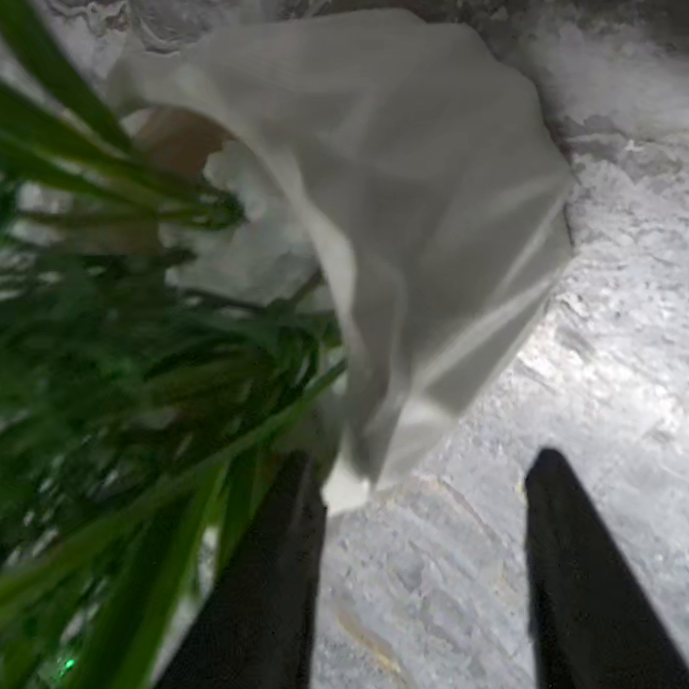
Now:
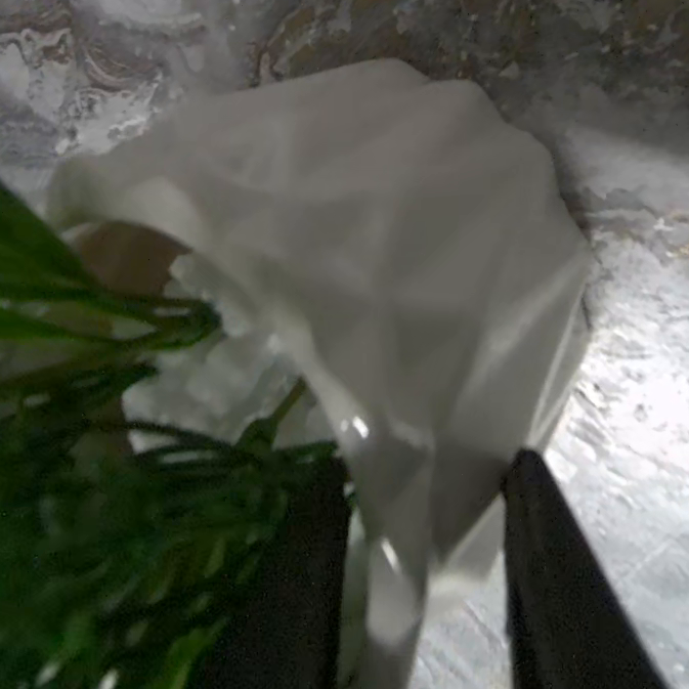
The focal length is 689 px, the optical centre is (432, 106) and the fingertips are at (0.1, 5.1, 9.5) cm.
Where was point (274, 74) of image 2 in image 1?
[300, 29]
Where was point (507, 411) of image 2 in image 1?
[471, 273]
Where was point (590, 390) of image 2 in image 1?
[574, 301]
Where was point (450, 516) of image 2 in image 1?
[415, 340]
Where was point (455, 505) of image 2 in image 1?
[426, 335]
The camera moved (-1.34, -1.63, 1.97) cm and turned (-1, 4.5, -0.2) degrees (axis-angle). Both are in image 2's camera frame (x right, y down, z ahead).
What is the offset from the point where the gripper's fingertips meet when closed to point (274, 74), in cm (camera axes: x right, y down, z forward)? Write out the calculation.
Match in image 1: (300, 29)
Lens distortion: small, but non-square pixels can throw off triangulation
Depth by eye ≈ 17.3 cm
Right of the camera = (x - centre x) · depth / focal length = (274 - 432) · 17.3 / 689 = -4.0 cm
Down from the camera = (y - centre y) · depth / focal length = (74 - 106) · 17.3 / 689 = -0.8 cm
From the fingertips = (right, down, depth) - fingertips = (-4.0, -0.8, 17.3) - (0.1, 5.1, 9.5) = (-4.1, -5.9, 7.8) cm
Between the fingers? no
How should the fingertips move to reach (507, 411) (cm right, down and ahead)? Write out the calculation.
Match in image 1: (471, 273)
Lens distortion: small
Without the rotation = (471, 273) rotated by (1, -4.5, 0.2) degrees = (416, 260)
Disparity in y = 260 - 411 = -151 px
Pixels from centre = 260 - 106 = 154 px
Depth = (focal length · move down - pixels from centre · move ahead) / disparity = (689 · (-1.63) - 154 · 1.97) / (-151) = (-1123.07 - 303.38) / (-151) = -1426.45 / (-151) = 9.4 cm
Right of the camera ≈ 1.0 cm
Down from the camera ≈ 3.9 cm
From the fingertips = (right, down, depth) - fingertips = (1.0, 3.9, 9.4) - (0.1, 5.1, 9.5) = (0.9, -1.2, -0.1) cm
Between the fingers? maybe
